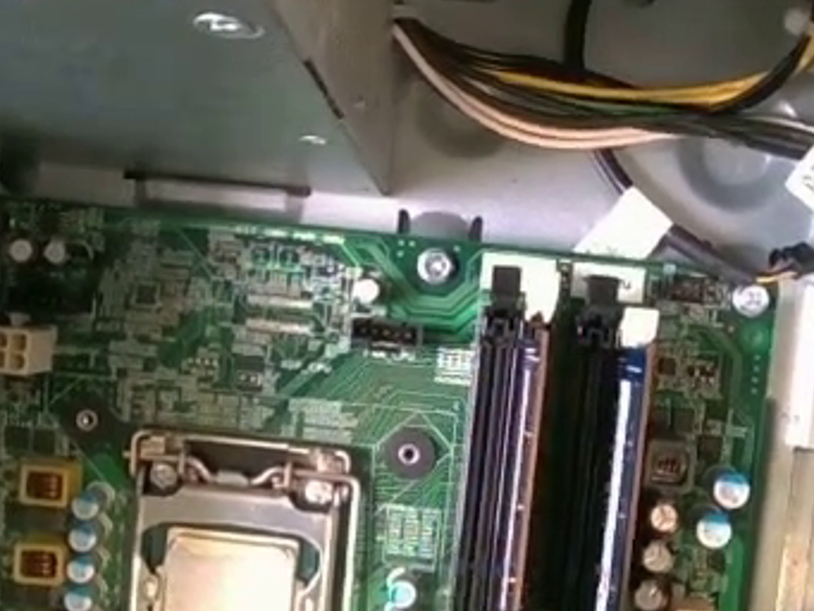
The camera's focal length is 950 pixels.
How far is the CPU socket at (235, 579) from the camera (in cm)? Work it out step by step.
Real size ≈ 5.0 cm
Endpoints: (132, 576), (349, 584)
Apparent size = √((349 − 132)² + (584 − 576)²) = 217 px
Distance from the camera = focal length × real size / apparent size = 950 × 5.0 / 217 = 21.9 cm
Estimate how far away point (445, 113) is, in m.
0.22
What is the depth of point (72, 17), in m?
0.09
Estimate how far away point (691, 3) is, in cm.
22.2
